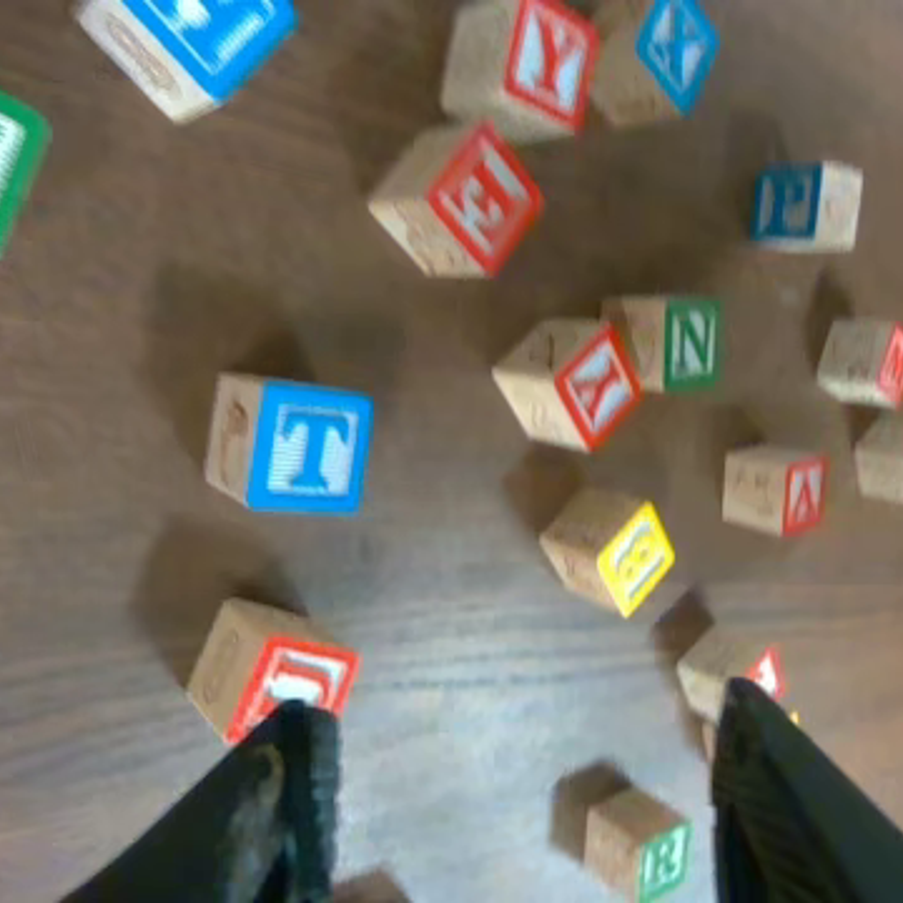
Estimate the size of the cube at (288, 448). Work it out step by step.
Physical span ≈ 4.1 cm
Endpoints: (211, 437), (368, 460)
Span in pixels = √((368 - 211)² + (460 - 437)²) = 159 px
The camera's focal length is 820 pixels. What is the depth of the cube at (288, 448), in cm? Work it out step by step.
Distance from the camera = focal length · physical span / span in pixels = 820 · 4.1 / 159 = 21.1 cm
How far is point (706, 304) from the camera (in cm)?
28.8
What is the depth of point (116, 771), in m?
0.218
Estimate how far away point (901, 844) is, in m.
0.061
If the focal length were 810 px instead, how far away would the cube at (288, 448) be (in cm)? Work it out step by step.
Distance from the camera = focal length · physical span / span in pixels = 810 · 4.1 / 159 = 20.9 cm
